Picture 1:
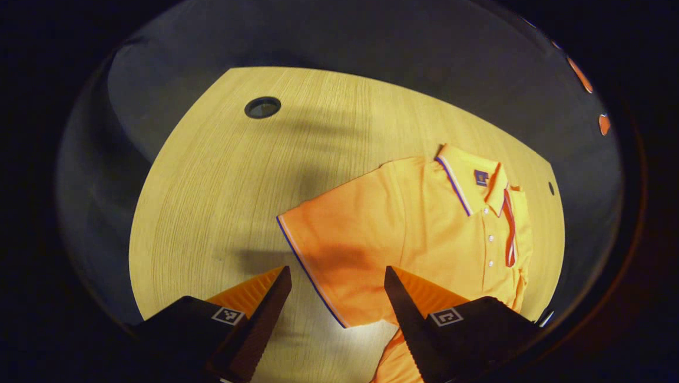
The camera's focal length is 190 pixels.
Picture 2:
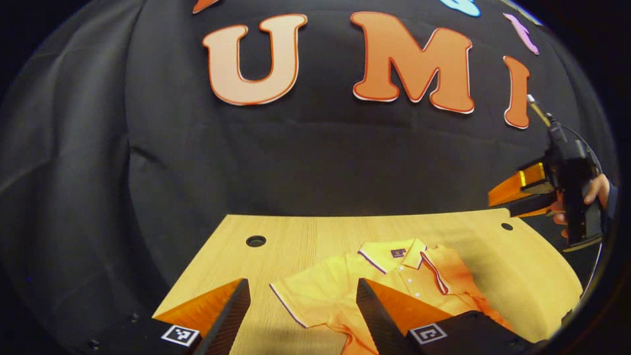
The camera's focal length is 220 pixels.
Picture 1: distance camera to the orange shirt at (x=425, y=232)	207 mm
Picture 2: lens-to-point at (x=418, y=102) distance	521 mm
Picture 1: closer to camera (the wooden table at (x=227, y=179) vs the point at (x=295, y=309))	The point at (x=295, y=309)
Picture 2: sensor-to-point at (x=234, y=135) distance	565 mm
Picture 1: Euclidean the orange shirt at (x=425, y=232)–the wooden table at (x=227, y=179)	248 mm
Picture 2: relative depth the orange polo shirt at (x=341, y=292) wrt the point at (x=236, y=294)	249 mm
